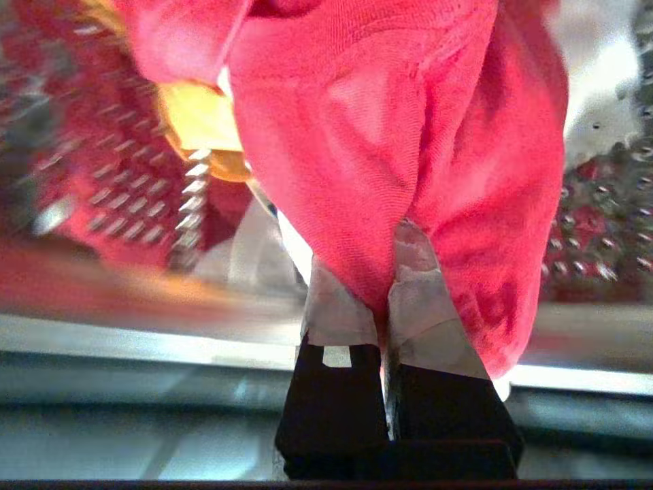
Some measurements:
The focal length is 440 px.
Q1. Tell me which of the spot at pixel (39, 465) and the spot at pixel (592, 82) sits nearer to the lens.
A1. the spot at pixel (39, 465)

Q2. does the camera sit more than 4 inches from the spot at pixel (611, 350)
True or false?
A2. true

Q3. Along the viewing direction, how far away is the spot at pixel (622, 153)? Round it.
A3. 9 inches

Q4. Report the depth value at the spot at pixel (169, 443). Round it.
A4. 8 inches

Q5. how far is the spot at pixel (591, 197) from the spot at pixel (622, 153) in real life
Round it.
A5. 1 inch

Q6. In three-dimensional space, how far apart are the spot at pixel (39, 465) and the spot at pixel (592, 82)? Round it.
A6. 12 inches

